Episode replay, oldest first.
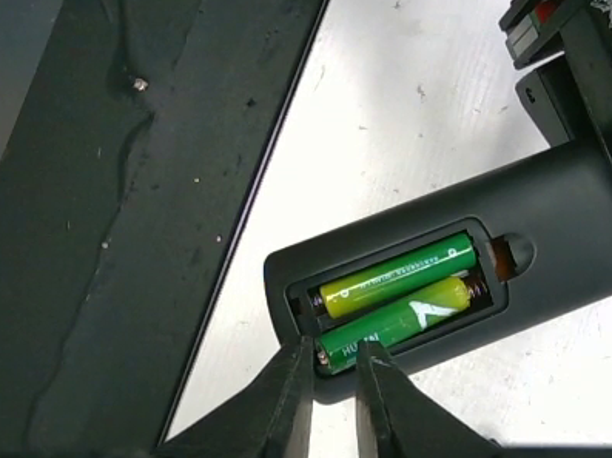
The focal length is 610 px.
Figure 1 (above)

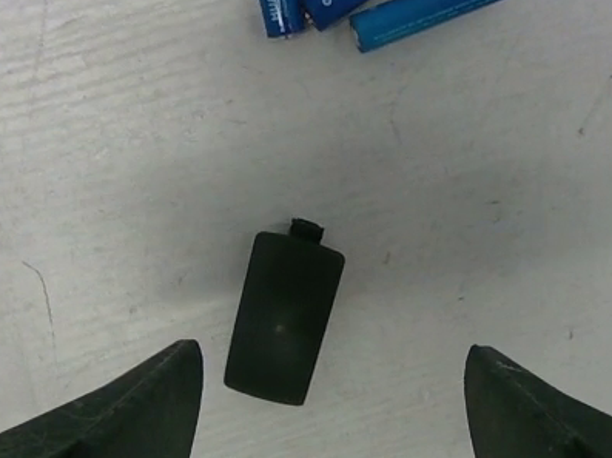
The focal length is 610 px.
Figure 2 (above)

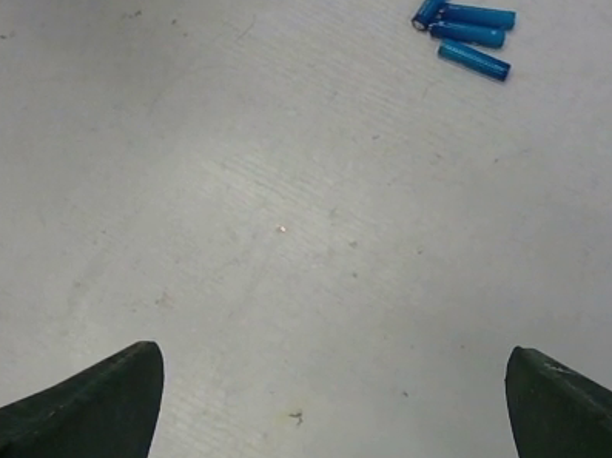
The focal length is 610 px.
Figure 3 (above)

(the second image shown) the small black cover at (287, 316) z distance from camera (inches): 7.0
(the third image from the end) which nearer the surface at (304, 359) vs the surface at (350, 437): surface at (304, 359)
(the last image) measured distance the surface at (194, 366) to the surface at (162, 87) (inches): 6.6
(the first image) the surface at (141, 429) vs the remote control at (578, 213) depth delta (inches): 6.5
